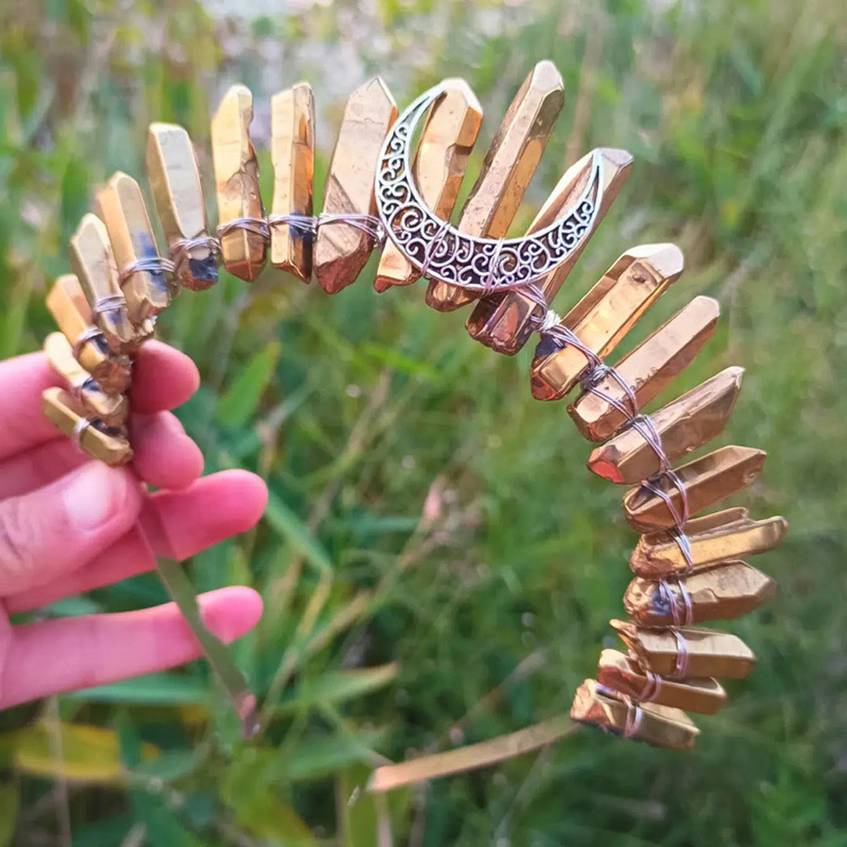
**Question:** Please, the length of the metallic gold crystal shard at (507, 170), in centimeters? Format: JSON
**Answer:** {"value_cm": 5.2}

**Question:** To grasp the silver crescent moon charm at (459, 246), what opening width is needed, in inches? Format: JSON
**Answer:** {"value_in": 1.5}

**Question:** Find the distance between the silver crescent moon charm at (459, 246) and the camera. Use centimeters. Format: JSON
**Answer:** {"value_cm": 21.2}

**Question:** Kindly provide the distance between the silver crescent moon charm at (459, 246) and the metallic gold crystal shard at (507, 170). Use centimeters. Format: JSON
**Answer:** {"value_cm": 1.8}

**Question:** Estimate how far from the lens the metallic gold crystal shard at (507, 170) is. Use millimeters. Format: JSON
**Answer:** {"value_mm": 213}

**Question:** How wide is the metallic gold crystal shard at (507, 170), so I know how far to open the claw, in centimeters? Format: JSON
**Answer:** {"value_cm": 1.0}

